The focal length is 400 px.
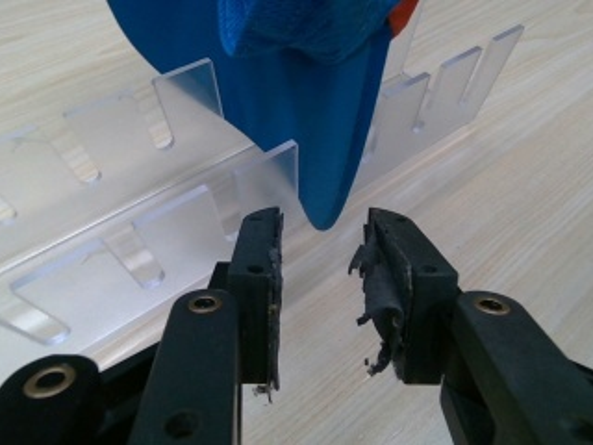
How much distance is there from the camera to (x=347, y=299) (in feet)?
0.629

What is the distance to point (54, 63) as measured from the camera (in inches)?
10.99

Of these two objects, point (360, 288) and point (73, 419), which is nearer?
point (73, 419)

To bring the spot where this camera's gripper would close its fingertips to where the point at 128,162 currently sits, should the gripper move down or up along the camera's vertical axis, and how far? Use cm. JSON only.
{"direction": "up", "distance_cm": 3.7}

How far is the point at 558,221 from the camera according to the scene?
22.4 cm

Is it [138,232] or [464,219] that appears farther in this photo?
[464,219]

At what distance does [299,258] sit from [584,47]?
12.10 inches

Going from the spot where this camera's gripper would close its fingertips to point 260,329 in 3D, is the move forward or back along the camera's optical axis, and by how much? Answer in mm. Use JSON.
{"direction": "back", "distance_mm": 34}

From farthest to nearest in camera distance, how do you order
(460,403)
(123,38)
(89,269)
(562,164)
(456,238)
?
1. (123,38)
2. (562,164)
3. (456,238)
4. (89,269)
5. (460,403)

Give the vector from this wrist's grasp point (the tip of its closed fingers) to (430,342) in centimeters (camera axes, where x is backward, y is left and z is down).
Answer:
(3.4, -1.9, 1.6)

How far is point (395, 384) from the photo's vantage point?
0.560ft

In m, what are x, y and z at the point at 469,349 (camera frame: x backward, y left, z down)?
(-0.066, -0.028, 0.021)

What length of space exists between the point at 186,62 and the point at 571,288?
0.724 ft

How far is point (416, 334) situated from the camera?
0.261ft

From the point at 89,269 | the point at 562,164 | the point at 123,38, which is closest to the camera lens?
the point at 89,269

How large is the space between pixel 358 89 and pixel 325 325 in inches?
4.14

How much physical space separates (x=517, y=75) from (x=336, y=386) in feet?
0.873

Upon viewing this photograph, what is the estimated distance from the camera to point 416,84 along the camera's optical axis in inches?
7.25

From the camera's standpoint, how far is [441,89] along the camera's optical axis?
20.5 cm

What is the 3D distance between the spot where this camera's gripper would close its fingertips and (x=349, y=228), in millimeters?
103

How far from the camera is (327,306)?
0.189 m

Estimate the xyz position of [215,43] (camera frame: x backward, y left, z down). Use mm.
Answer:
(-178, 36, -80)

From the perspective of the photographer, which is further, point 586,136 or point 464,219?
point 586,136

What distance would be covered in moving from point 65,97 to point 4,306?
14.6 cm

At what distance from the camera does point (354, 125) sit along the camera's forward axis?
0.139 m

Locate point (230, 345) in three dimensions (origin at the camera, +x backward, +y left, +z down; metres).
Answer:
(-0.062, 0.010, 0.019)

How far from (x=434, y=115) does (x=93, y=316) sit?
0.632 feet
